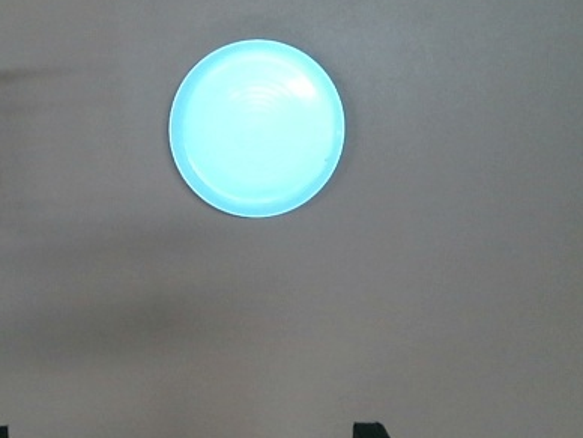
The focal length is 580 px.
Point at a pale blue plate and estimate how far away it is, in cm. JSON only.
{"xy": [256, 128], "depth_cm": 62.6}
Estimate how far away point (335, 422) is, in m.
0.68
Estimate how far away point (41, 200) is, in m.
0.65
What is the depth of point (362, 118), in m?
0.62
